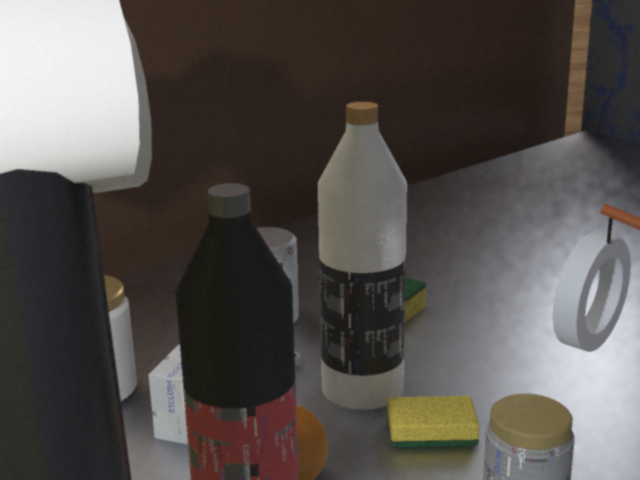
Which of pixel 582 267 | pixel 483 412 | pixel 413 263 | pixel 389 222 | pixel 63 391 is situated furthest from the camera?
pixel 413 263

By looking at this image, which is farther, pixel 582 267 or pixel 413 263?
pixel 413 263

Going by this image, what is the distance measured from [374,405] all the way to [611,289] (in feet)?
0.872

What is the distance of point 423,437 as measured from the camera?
922mm

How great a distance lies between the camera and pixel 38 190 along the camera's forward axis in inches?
16.48

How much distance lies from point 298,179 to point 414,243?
263mm

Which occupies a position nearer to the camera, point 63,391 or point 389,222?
point 63,391

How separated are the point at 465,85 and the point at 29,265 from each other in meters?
1.449

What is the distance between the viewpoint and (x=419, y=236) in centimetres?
143.8

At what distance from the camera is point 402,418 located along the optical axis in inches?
36.61

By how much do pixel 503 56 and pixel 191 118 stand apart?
27.87 inches

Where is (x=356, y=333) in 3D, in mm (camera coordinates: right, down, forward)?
(37, 94, 959)

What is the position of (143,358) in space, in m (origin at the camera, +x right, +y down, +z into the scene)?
(-0.204, 0.137, 1.102)

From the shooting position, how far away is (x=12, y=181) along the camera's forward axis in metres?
0.411

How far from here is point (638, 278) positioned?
1.282 meters

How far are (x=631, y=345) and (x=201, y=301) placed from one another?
621 millimetres

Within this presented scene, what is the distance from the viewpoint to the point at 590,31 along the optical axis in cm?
189.7

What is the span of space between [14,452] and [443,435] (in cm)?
55.2

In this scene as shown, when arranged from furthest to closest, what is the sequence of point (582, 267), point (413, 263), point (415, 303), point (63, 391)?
point (413, 263)
point (415, 303)
point (582, 267)
point (63, 391)

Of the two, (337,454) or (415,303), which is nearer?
(337,454)

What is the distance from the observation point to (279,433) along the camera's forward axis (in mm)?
732

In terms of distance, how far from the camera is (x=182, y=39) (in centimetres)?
136.2

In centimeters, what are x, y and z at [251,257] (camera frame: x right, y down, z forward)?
(-4.9, 1.3, 68.8)
